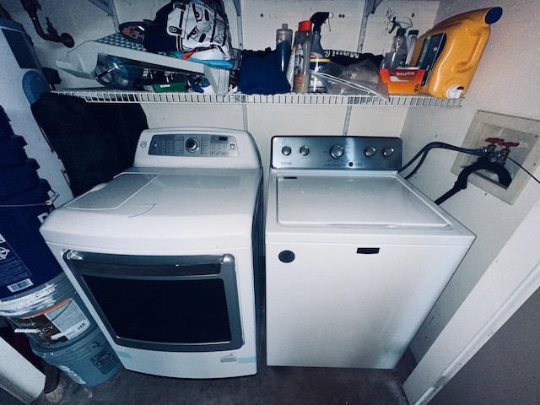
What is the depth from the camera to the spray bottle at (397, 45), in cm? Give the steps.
Opposite edges: (401, 17), (393, 68)
Actual span parallel to the image plane: about 27.9 cm
Apparent span = sqrt((401 - 393)^2 + (68 - 17)^2) = 52 px
Focal length: about 220 px
Depth = focal length * actual span / apparent span = 220 * 27.9 / 52 = 118.0 cm
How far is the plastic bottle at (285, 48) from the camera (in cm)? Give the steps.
Opposite edges: (285, 23), (283, 72)
Actual span parallel to the image plane: about 24.9 cm
Apparent span = sqrt((285 - 283)^2 + (72 - 23)^2) = 49 px
Depth = focal length * actual span / apparent span = 220 * 24.9 / 49 = 111.8 cm
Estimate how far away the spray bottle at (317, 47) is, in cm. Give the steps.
Opposite edges: (320, 11), (318, 93)
Actual span parallel to the image plane: about 39.3 cm
Apparent span = sqrt((320 - 318)^2 + (93 - 11)^2) = 82 px
Depth = focal length * actual span / apparent span = 220 * 39.3 / 82 = 105.4 cm
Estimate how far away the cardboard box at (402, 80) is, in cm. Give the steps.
Opposite edges: (379, 73), (424, 73)
Actual span parallel to the image plane: about 21.5 cm
Apparent span = 424 - 379 = 45 px
Depth = focal length * actual span / apparent span = 220 * 21.5 / 45 = 105.1 cm
